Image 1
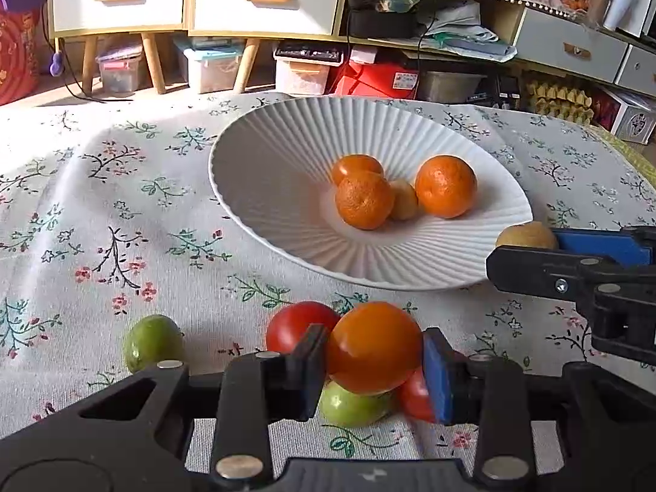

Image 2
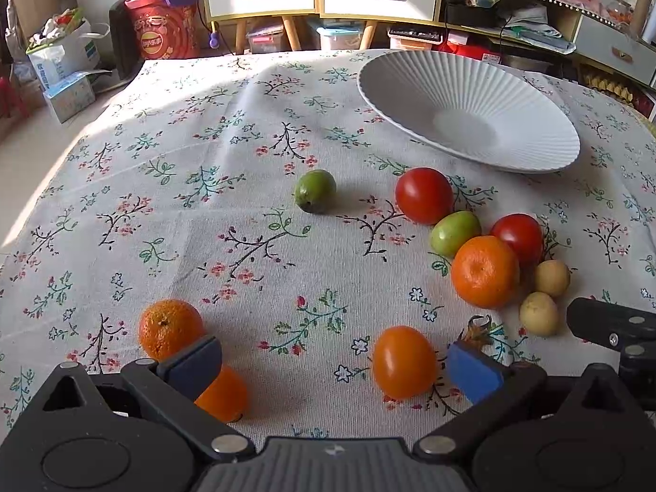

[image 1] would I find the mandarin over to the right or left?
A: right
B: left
A
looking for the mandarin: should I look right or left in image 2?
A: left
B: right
A
